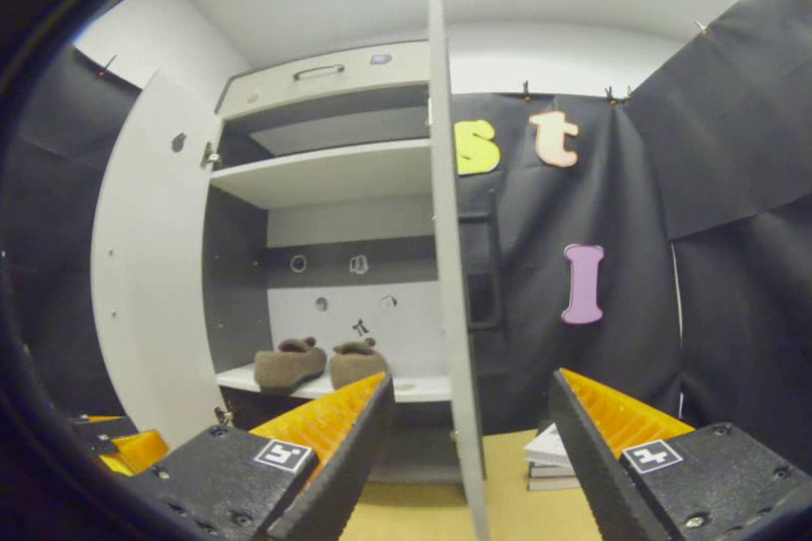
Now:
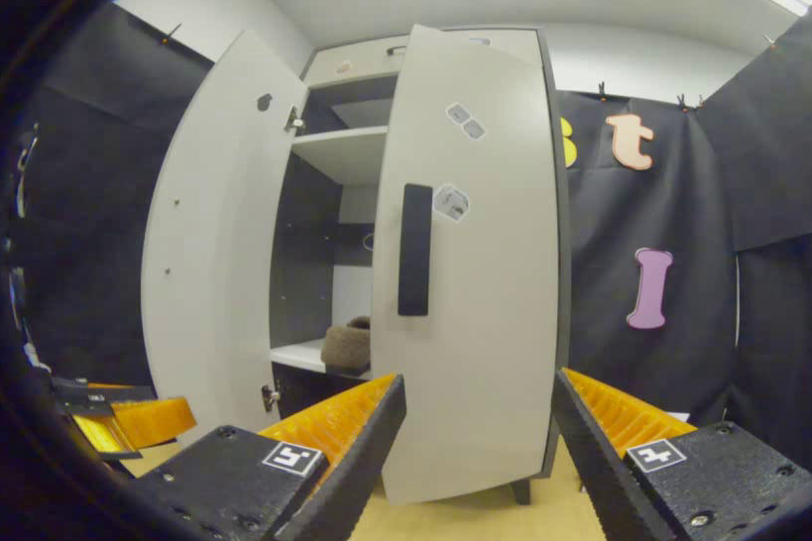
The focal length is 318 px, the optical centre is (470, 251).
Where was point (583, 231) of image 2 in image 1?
[510, 232]
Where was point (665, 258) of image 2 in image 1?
[596, 252]
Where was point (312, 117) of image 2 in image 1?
[230, 148]
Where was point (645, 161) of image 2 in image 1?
[570, 157]
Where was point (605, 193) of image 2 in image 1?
[530, 193]
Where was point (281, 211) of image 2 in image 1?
[207, 244]
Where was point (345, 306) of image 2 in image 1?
[282, 328]
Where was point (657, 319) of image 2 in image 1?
[594, 313]
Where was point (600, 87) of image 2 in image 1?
[524, 86]
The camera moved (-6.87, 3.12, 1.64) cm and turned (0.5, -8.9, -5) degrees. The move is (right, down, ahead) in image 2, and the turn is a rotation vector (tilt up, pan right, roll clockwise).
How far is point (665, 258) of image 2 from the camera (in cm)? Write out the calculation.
Same point in image 1: (596, 252)
Lens distortion: too large to triangulate
Estimated depth: about 82.5 cm
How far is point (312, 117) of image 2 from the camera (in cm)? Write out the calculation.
Same point in image 1: (230, 148)
Lens distortion: too large to triangulate
Estimated depth: about 51.8 cm
